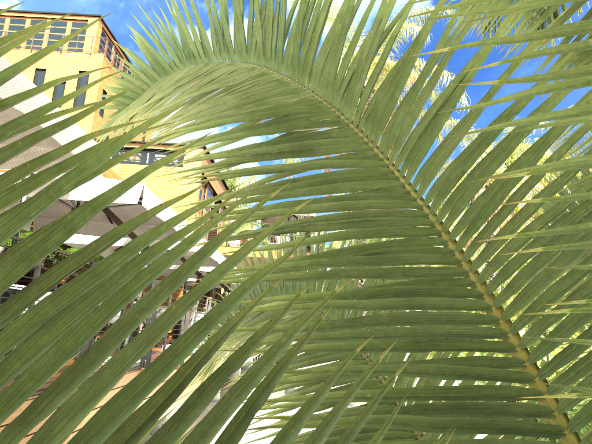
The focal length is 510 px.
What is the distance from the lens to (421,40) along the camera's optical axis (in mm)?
828

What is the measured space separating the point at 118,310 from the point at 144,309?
2 centimetres

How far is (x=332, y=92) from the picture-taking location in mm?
968

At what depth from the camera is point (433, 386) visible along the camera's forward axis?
55 cm

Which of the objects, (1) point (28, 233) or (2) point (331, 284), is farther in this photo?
(1) point (28, 233)

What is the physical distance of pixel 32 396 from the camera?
3429mm

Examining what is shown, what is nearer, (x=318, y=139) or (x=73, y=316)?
(x=73, y=316)

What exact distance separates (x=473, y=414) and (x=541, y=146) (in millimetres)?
344

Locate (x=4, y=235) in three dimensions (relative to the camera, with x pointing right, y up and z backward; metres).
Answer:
(-0.24, -0.02, -0.42)

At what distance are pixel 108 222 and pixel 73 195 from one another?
2451mm

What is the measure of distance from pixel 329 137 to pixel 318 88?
17cm

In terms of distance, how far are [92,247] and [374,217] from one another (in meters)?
0.39

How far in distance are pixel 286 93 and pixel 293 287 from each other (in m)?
0.79

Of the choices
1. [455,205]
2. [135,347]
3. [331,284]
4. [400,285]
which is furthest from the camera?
[331,284]

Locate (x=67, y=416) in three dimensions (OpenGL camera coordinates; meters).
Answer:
(-0.15, -0.14, -0.35)

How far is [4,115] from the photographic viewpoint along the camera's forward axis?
3906 mm

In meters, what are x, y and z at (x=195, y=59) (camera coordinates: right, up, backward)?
(-0.30, 0.46, -1.54)

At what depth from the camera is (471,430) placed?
0.51 m

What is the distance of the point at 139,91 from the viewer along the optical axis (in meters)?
1.89

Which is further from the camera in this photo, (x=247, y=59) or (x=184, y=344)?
(x=247, y=59)

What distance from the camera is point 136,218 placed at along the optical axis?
1.67 ft

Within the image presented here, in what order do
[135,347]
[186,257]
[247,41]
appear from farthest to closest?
[186,257], [247,41], [135,347]

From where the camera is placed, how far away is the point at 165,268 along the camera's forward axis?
17.0 inches
